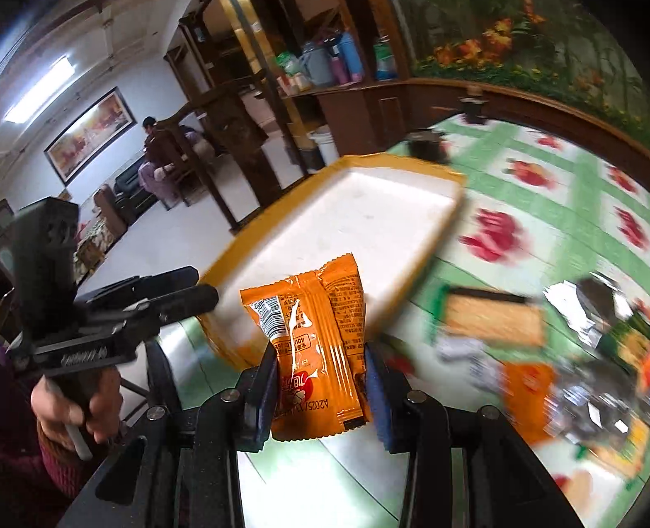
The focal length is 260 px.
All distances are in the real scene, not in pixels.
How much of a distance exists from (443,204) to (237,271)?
0.874 feet

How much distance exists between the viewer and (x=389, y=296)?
0.635 ft

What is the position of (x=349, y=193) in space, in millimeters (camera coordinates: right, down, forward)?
(34, -98, 343)

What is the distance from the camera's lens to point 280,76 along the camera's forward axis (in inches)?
63.52

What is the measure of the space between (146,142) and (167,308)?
3272mm

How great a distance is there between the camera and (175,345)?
0.848ft

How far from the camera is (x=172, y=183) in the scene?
2.65 meters

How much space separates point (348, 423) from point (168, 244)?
8.888ft

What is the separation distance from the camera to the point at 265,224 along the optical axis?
317mm

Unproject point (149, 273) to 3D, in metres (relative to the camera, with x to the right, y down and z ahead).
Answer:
(-1.654, 0.062, 1.997)

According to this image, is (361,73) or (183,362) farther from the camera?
(361,73)

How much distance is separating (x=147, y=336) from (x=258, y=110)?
4.01 m

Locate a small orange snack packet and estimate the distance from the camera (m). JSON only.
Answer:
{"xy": [316, 318], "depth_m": 0.112}

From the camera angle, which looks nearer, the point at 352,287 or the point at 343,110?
the point at 352,287

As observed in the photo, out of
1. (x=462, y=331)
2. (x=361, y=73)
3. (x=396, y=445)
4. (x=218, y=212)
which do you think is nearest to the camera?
(x=396, y=445)

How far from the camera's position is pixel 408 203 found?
0.30 meters

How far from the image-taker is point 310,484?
131mm

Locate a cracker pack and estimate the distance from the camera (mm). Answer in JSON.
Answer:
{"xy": [494, 322], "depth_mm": 160}

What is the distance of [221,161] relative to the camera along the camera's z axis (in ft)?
11.58
